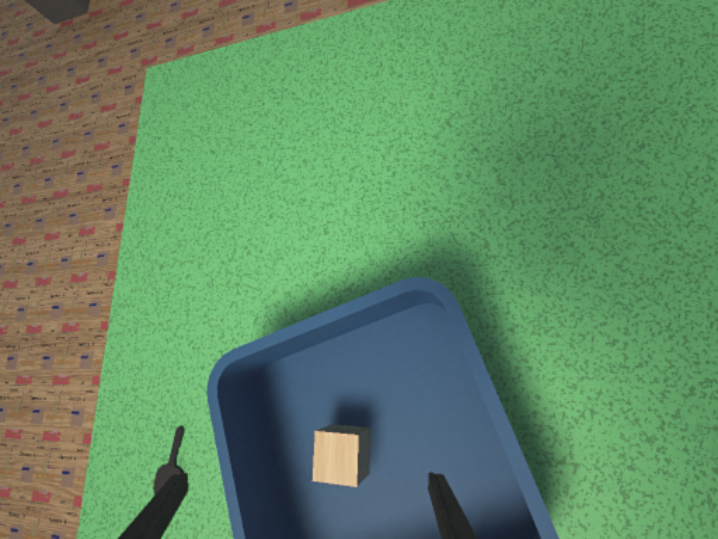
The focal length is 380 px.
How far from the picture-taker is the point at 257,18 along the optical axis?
1.407 metres

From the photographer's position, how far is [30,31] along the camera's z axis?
183.8cm

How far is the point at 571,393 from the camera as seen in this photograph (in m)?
0.245

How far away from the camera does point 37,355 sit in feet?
4.399

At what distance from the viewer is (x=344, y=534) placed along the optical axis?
0.859 ft

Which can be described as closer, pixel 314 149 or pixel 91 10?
pixel 314 149

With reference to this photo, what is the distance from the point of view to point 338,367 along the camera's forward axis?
11.42 inches

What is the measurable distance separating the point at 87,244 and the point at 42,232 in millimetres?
257

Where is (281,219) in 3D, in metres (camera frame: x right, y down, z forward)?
(-0.069, -0.044, 0.339)

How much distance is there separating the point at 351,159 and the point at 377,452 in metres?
0.234

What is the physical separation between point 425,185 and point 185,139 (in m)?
0.259

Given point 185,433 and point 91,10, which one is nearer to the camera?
point 185,433

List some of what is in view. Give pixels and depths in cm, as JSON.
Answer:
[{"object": "cube", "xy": [341, 455], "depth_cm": 24.5}, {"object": "key", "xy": [171, 463], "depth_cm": 31.2}, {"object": "bin", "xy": [386, 390], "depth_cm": 27.6}]

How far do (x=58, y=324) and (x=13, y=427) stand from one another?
1.192 ft

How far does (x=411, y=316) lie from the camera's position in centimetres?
28.3

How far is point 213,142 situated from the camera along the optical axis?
0.383m

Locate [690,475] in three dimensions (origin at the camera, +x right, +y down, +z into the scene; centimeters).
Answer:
(19.0, 11.8, 21.9)

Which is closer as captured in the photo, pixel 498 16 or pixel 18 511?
pixel 498 16
